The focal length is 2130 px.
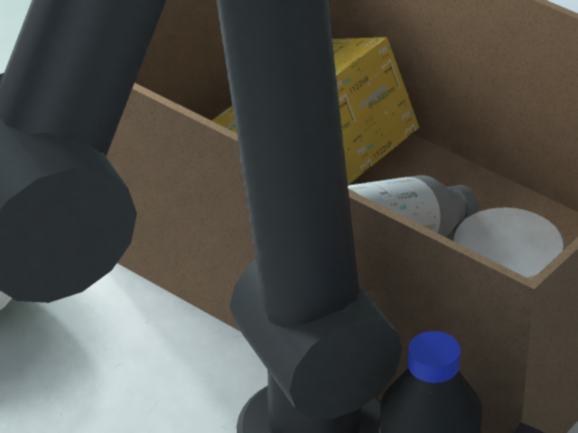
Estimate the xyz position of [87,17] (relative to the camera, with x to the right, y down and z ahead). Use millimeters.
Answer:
(-93, -92, 983)

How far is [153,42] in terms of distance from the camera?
1512mm

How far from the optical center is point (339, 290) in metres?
1.26

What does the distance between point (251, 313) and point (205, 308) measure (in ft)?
0.65

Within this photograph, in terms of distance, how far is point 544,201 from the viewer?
1.59 meters

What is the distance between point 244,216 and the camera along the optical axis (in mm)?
1415

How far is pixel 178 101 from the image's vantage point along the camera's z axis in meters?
1.57

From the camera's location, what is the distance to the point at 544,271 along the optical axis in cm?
127.8

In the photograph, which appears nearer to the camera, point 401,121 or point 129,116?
point 129,116

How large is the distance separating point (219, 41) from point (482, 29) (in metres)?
0.20

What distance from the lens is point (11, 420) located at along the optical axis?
142.1 cm

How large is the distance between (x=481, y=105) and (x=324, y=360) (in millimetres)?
380

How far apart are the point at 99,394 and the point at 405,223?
0.866 ft

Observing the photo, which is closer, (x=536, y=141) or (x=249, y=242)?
(x=249, y=242)

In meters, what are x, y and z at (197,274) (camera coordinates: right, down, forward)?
(-0.064, 0.041, 1.485)

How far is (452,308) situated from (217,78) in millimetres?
353

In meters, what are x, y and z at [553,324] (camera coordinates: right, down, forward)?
(0.163, 0.067, 1.313)

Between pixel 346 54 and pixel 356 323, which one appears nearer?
pixel 356 323

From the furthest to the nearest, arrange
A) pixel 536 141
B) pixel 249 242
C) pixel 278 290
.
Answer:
pixel 536 141, pixel 249 242, pixel 278 290

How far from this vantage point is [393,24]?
1605 mm

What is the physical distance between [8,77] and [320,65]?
214mm

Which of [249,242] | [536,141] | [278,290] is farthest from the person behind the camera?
[536,141]

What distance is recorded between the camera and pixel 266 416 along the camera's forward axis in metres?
1.38
